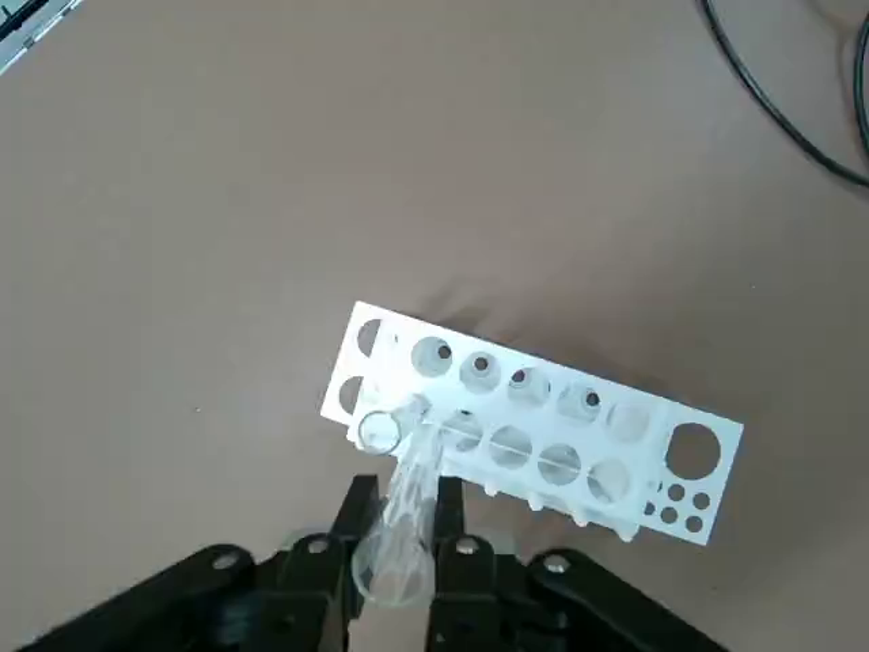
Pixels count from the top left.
The span of the rack at column 531, row 428 from edge to edge is 0.08 m.
Between the rack at column 531, row 428 and the test tube at column 397, row 511, the one more in the foreground is the test tube.
A ruler laid along the rack at column 531, row 428 would read about 0.22 m.
